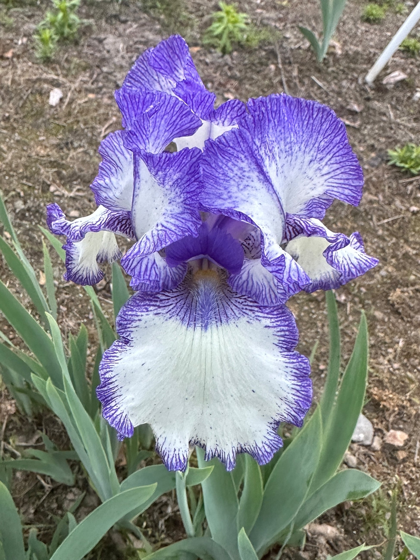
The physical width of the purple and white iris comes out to 11.6 centimeters.
